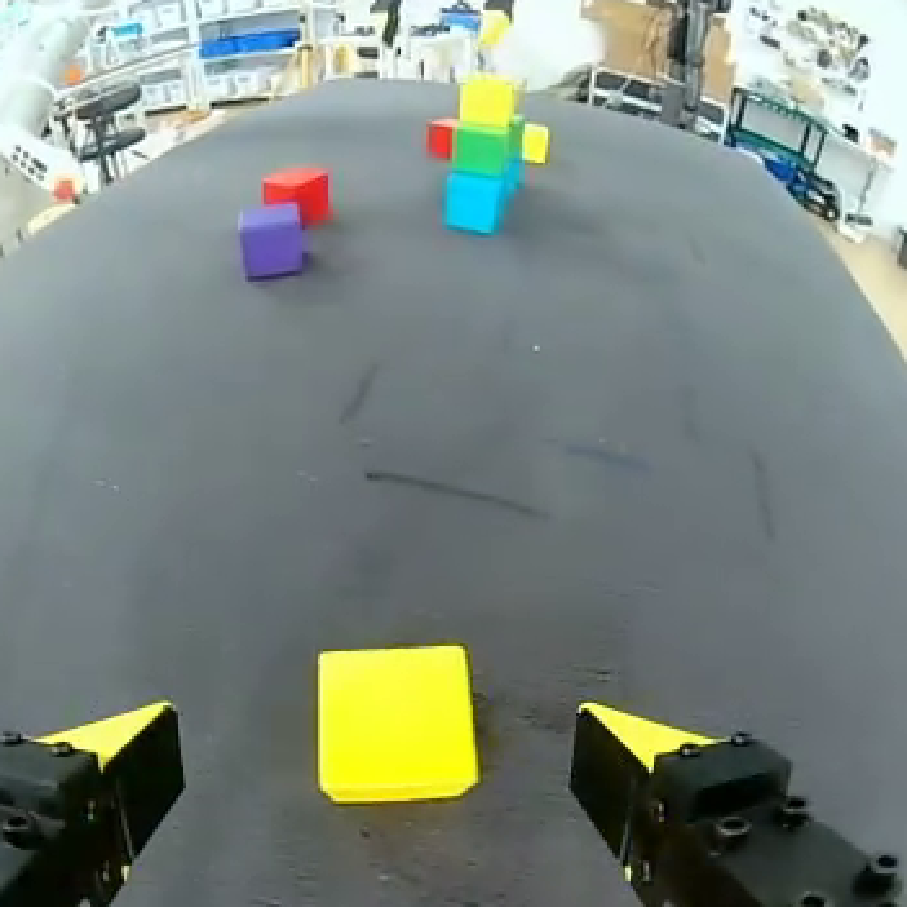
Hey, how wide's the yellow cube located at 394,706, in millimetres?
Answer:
30 mm
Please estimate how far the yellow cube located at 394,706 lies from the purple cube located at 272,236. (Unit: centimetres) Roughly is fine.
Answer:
23 cm
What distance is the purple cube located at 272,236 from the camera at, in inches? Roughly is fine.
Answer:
9 in
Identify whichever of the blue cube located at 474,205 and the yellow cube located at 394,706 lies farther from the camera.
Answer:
the blue cube
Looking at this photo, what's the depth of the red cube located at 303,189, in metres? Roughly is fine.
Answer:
0.27 m
